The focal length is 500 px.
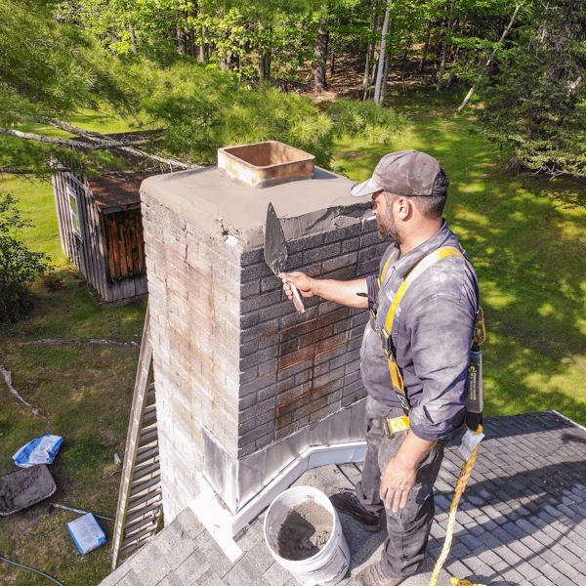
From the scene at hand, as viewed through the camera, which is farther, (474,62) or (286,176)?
(474,62)

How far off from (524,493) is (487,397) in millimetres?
7243

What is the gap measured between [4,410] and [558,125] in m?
16.5

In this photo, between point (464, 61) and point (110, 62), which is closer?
point (110, 62)

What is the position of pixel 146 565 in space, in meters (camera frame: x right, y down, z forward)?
(-0.96, 1.78, 3.27)

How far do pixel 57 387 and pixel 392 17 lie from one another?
1922 cm

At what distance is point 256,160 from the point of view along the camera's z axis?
11.2 feet

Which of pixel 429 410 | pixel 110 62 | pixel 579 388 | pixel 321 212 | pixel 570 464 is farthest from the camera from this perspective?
pixel 579 388

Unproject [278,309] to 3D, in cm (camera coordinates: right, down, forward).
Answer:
(-8, 9, 279)

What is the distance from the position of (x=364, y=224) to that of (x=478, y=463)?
2.99 metres

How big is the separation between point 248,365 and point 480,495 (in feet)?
8.27

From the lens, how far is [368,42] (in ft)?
78.1

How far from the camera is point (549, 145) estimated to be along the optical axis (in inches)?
583

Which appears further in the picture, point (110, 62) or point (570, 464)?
point (110, 62)

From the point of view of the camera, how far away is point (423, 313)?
7.16 feet

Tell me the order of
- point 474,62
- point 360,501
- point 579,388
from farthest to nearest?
point 474,62 → point 579,388 → point 360,501

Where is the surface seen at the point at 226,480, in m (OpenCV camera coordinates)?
(-0.44, 1.24, 3.31)

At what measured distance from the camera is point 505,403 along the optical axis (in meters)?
11.0

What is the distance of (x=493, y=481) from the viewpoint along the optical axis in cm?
442

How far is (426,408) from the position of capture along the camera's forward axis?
7.20ft

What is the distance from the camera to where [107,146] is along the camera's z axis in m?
7.91

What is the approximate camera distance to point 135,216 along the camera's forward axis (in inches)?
481

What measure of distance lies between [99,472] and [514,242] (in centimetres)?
1366
